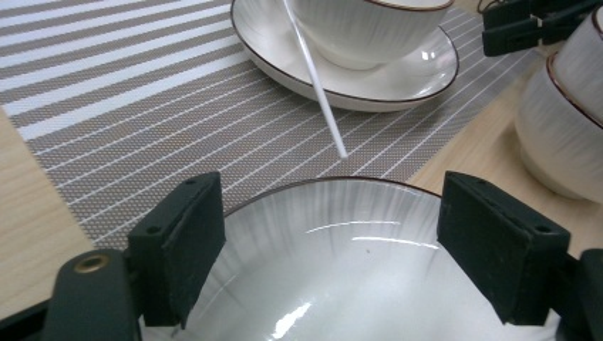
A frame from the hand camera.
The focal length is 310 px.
**From this vantage point, how far off is the spot at column 248, row 284? (in millimeters) No need to be exact.**
125 mm

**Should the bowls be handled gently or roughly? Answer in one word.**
Gently

**Checking: how far is the thin white stick at pixel column 317, row 85 from my camera right now? (in millimeters) No need to be exact.**
179 mm

**How far is the plate at pixel column 342, row 249 from where the picture was taken? (in millimeters) No need to be exact.**
142 mm

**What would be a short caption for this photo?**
Robot gripper over tableware

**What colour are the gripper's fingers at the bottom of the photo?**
Black

